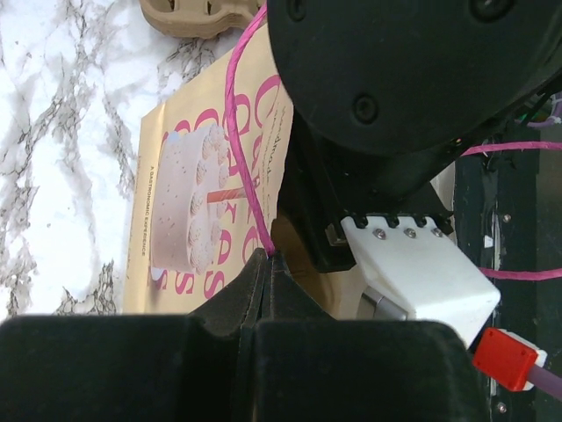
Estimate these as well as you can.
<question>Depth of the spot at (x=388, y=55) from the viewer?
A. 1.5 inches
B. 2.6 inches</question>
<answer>B</answer>
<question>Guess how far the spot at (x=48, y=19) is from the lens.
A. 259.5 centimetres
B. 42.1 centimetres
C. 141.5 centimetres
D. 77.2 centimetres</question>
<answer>B</answer>
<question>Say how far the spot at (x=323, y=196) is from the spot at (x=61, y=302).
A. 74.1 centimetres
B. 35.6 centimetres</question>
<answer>B</answer>
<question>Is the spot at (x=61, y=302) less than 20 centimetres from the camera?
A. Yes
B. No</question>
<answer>B</answer>
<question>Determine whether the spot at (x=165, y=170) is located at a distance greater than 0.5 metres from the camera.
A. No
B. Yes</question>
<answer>A</answer>
